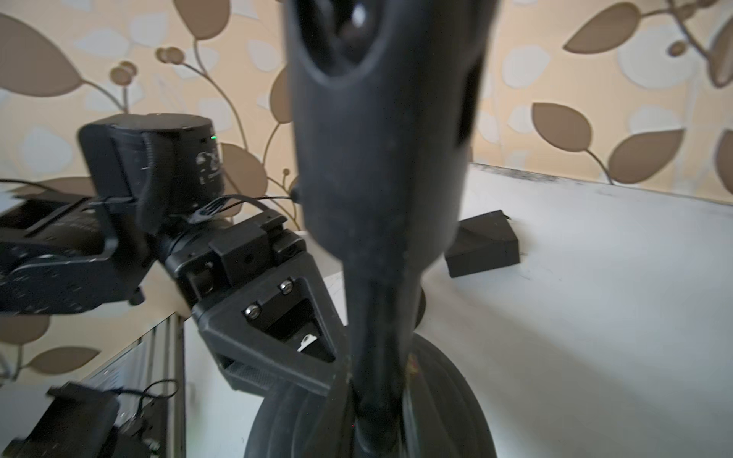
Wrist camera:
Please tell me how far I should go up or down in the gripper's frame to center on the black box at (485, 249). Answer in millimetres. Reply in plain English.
The up/down offset of the black box at (485, 249) from the tool axis, in the gripper's frame, is 102 mm down.

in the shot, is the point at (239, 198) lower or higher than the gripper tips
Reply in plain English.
In the shot, the point at (239, 198) appears higher than the gripper tips.

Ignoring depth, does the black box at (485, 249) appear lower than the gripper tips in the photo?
No.

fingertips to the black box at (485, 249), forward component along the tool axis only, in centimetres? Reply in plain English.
The forward offset of the black box at (485, 249) from the gripper's fingertips along the gripper's pointing direction is 24.8 cm.

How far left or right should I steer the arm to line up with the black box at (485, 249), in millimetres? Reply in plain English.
The sideways correction needed to align the end effector with the black box at (485, 249) is 156 mm to the right.

